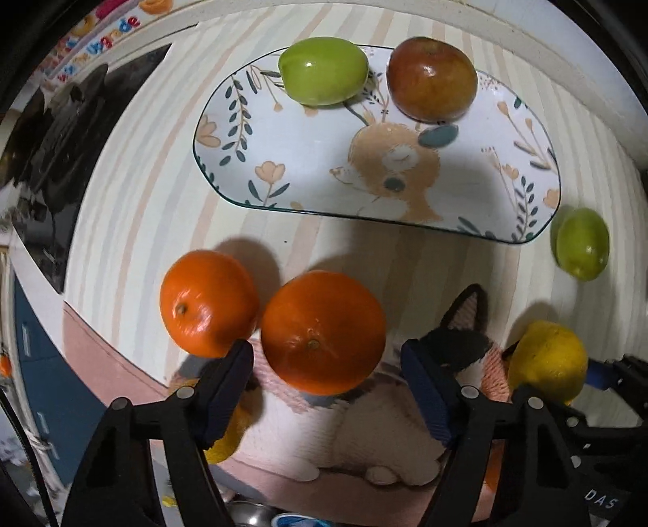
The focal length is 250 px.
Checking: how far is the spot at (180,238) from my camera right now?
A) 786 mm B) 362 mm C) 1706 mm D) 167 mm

D

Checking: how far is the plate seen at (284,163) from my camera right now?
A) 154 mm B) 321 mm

A

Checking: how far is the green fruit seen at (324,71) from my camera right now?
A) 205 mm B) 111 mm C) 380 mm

B

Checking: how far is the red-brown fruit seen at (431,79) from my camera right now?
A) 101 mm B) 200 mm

A

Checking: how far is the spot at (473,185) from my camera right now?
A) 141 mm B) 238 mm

A

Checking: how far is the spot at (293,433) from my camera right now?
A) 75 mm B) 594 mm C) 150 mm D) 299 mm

C

